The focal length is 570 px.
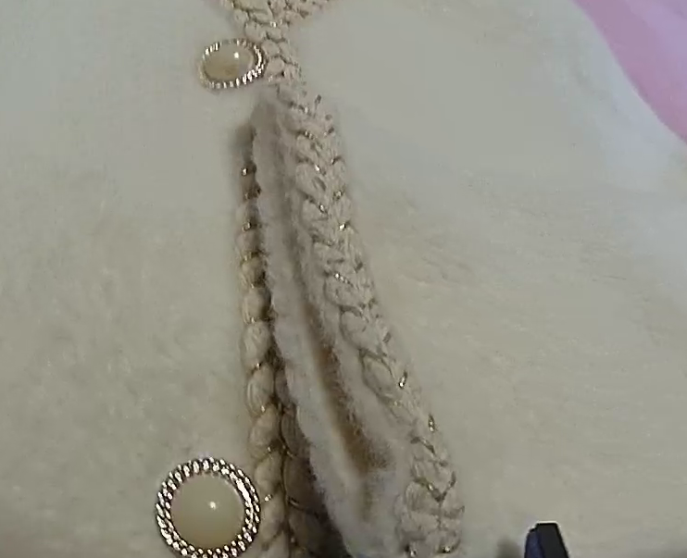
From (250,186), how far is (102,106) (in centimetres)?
5.7

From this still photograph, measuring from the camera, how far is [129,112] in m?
0.17

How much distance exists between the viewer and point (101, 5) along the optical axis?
0.18 m

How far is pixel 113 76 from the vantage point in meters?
0.17

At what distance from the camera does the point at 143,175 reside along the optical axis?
0.16 meters

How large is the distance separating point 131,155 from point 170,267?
0.131ft

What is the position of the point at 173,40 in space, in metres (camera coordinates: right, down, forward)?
(-0.063, -0.086, 0.185)

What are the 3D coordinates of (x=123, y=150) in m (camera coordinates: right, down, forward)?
(-0.066, -0.040, 0.160)

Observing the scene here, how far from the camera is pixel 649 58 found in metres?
0.46

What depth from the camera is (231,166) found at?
168 mm

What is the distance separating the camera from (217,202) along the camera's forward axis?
16.1 cm

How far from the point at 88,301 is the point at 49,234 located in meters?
0.02

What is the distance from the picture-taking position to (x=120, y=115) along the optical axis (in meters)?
0.17

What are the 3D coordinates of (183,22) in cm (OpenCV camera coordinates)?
(-6.1, -9.6, 19.0)

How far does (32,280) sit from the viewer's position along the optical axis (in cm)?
13.6

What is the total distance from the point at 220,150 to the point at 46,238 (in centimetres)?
5.8

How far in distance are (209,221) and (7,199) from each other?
60mm
